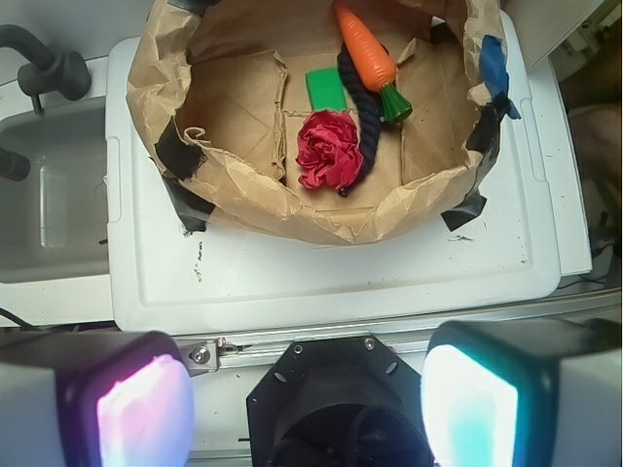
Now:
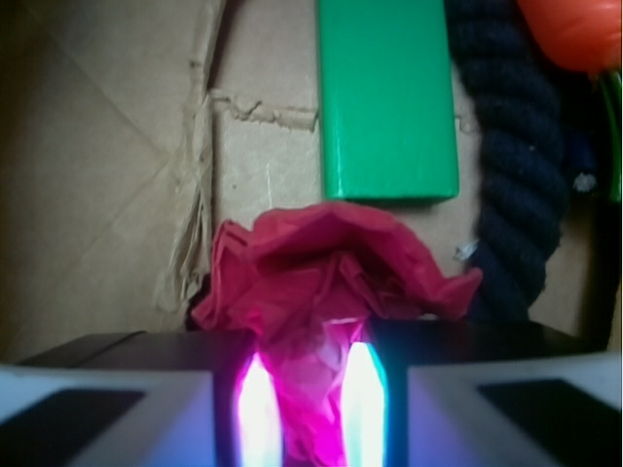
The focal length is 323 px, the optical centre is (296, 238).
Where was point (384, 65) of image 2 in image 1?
[327, 97]
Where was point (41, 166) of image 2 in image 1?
[229, 134]
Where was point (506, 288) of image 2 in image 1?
[365, 148]
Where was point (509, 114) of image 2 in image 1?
[360, 105]
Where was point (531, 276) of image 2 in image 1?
[371, 143]
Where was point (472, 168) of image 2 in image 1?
[357, 123]
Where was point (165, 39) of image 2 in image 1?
[266, 96]
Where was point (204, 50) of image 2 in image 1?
[279, 98]
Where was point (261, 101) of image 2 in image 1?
[295, 111]
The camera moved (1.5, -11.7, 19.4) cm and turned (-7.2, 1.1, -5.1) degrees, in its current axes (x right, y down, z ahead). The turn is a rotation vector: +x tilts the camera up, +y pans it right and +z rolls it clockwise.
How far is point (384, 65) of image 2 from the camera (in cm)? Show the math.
Same point in image 1: (327, 97)
Lens distortion: small
Corrected for the turn = (327, 97) rotated by (7.2, -1.1, 5.1) degrees = (338, 49)
Disparity in x = 338 - 384 = -46 px
Pixels from centre = 338 - 296 = 42 px
Depth = (focal length * move right - pixels from centre * move ahead) / disparity = (323 * 1.5 - 42 * 19.4) / (-46) = (484.5 - 814.8) / (-46) = -330.3 / (-46) = 7.2 cm
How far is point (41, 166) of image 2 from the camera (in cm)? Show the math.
Same point in image 1: (229, 134)
Lens distortion: too large to triangulate
Depth by eye: about 8.5 cm
